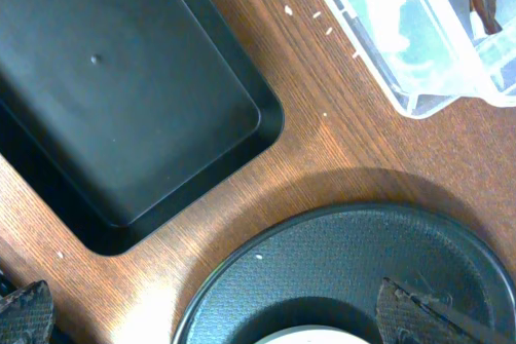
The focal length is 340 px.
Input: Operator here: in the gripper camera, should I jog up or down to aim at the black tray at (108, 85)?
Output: up
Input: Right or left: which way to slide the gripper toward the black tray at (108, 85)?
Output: left
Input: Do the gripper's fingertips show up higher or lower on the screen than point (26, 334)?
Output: higher
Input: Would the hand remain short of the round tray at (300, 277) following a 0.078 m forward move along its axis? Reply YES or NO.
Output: YES
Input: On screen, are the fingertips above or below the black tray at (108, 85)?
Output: below
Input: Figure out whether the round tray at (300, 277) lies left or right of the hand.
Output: right
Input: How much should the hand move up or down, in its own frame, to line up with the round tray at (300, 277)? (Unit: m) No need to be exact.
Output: 0.16 m down
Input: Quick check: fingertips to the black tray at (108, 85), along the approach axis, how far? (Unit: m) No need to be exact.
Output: 0.21 m
